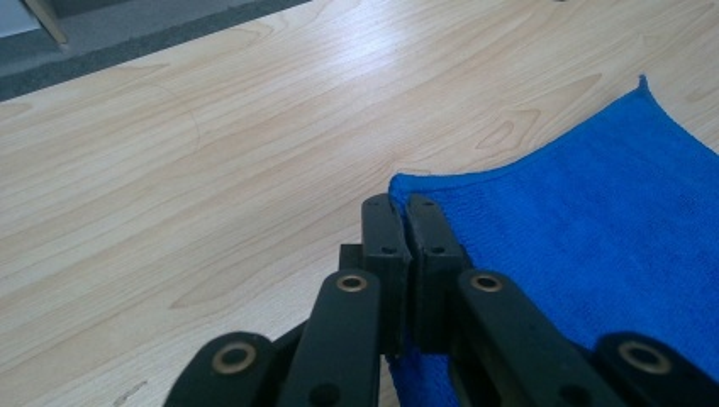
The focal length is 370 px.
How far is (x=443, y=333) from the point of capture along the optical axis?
0.082 metres

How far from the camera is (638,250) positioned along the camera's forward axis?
20.3cm

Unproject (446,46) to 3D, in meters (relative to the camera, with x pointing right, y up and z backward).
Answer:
(0.067, 0.122, -0.286)

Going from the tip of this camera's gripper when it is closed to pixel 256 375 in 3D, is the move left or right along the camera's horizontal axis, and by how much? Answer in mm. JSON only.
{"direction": "left", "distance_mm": 25}

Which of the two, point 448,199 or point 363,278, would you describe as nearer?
point 363,278

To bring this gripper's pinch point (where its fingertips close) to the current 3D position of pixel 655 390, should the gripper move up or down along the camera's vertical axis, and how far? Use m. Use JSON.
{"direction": "down", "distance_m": 0.019}

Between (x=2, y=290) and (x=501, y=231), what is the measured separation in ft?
0.828

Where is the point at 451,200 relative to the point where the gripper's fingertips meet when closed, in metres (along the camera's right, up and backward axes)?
(0.043, 0.009, -0.099)

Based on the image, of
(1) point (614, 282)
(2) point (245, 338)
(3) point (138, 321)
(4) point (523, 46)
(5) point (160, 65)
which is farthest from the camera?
(4) point (523, 46)

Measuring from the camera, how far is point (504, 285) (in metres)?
0.072

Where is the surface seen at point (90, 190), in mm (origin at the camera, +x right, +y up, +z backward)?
(-151, 7, -205)

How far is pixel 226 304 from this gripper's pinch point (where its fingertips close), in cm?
10.7

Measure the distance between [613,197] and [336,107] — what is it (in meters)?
0.181

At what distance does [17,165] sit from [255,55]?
6.26 inches

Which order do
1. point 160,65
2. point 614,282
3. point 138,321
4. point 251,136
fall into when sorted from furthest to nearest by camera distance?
point 160,65
point 251,136
point 614,282
point 138,321

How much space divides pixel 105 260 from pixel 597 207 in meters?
0.272

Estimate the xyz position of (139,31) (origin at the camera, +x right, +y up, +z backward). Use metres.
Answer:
(-0.695, 0.544, -1.152)

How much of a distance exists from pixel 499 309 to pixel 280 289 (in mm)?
137

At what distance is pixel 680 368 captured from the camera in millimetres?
54

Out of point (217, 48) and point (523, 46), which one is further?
point (523, 46)

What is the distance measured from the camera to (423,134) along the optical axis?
239mm

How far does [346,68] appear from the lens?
0.873ft

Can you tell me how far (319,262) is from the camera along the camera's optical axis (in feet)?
0.628

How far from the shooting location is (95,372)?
160mm

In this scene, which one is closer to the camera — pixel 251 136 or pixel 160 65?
pixel 251 136

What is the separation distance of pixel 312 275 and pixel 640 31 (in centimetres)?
34.2

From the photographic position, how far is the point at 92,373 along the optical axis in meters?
0.160
